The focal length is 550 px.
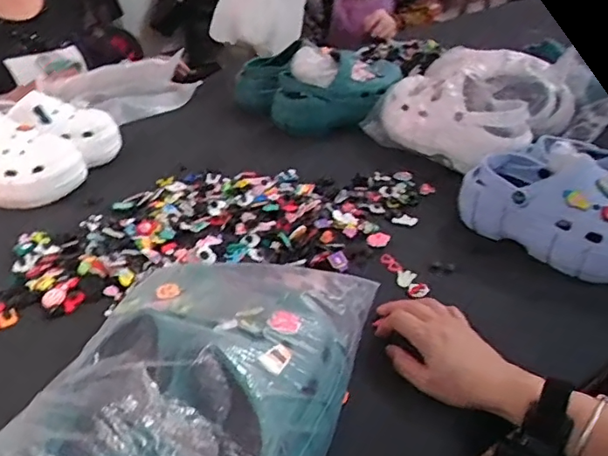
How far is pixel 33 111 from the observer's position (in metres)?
0.869

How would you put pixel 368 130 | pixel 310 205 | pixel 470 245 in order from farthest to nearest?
pixel 368 130
pixel 310 205
pixel 470 245

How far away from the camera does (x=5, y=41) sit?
42.71 inches

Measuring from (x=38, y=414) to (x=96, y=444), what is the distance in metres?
0.050

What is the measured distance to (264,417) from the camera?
397mm

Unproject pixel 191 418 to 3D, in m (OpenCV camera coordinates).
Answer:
(-0.076, 0.129, 0.374)

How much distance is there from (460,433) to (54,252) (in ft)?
1.753

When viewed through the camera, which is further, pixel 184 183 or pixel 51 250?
pixel 184 183

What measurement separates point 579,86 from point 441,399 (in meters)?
0.567

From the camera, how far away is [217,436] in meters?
0.374

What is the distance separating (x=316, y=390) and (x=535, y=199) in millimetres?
380

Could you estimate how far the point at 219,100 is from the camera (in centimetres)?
103.3

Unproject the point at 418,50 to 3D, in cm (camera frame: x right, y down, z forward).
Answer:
(26.6, -41.2, 127.4)

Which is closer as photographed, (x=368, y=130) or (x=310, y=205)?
(x=310, y=205)

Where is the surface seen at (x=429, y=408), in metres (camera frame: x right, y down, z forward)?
(0.123, 0.177, 0.539)

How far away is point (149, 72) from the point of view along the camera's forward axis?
109.7cm

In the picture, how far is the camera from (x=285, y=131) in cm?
99.7

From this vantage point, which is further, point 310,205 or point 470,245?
point 310,205

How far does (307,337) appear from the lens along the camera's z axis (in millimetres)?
472

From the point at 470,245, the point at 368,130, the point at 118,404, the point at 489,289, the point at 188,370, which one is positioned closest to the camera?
the point at 118,404

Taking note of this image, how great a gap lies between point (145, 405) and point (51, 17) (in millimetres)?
1050

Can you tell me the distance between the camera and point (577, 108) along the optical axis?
2.972ft

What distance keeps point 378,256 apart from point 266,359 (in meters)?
0.301
